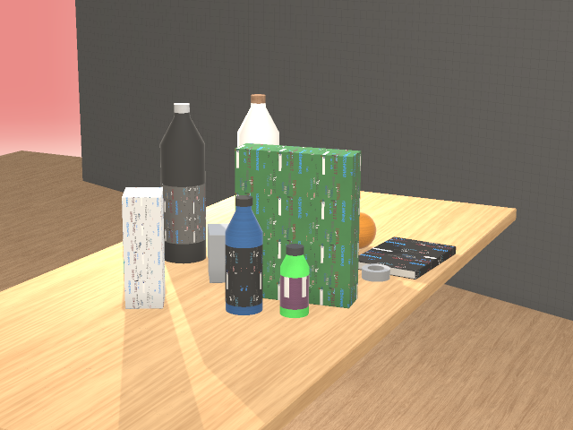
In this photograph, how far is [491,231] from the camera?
2298 mm

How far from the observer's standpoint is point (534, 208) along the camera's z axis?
437.5 cm

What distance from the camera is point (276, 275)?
5.908 feet

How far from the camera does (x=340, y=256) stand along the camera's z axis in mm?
1753

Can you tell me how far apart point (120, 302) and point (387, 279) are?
50.0 cm

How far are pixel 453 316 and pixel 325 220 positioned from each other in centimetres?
273.4

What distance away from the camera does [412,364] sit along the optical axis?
3.854 m

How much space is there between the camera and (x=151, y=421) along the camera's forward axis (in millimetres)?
1335

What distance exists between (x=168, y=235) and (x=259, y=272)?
34.9cm

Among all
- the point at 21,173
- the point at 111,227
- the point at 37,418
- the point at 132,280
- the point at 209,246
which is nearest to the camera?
the point at 37,418

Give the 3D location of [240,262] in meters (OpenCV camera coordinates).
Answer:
(-0.077, 0.080, 1.710)

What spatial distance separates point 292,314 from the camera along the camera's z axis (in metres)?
1.720

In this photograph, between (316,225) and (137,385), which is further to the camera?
(316,225)

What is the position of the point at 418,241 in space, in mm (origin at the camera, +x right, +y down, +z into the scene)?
(276, 55, 2134)

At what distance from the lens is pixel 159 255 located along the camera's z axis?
1.740 meters

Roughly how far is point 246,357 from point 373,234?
0.635 meters

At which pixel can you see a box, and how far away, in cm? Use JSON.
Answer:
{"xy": [305, 214], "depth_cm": 175.6}

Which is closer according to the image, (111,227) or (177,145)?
(177,145)
